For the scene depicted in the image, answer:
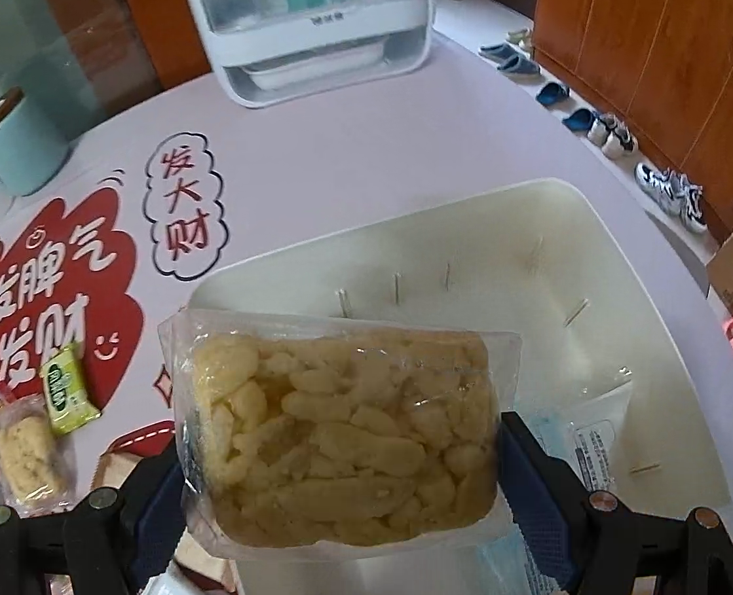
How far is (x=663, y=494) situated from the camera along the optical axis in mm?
178

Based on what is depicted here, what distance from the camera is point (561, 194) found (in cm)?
22.7

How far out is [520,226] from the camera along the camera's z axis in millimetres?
251

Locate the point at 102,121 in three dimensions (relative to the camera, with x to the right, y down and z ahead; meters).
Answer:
(-0.423, -0.292, 0.506)

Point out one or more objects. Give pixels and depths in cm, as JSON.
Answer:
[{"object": "pink round table", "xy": [352, 156], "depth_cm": 36.5}, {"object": "green foil sachet", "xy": [65, 392], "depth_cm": 24.7}, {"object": "white rectangular plastic bin", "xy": [601, 235], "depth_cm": 20.9}]

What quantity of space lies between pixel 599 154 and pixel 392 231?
158.4 cm

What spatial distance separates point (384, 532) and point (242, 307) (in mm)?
172

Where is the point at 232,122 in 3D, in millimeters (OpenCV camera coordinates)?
(-151, -201, 411)

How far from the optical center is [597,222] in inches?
8.24

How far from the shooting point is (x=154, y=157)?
395 millimetres

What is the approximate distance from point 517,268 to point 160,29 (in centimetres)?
54.1

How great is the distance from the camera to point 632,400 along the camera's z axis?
0.679 feet

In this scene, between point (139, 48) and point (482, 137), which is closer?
point (482, 137)

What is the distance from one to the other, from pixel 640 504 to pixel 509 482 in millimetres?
204

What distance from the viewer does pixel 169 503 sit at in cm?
7.1

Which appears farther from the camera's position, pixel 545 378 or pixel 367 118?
pixel 367 118

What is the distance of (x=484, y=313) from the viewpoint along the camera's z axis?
0.275 m
